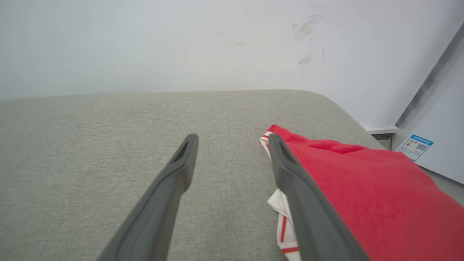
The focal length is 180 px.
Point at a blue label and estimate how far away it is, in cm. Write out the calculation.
Pixel: (417, 145)
Edges: (408, 139), (423, 153)
Size in the image = √((423 - 408)² + (153 - 139)²) = 21 px
Actual size ≈ 8.7 cm
Depth = focal length · actual size / size in the image = 180 · 8.7 / 21 = 74.6 cm
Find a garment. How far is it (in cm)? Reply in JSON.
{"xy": [362, 181], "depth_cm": 17.7}
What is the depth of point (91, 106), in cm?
33.3
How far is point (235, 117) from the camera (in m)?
0.307
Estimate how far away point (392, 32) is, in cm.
52.0
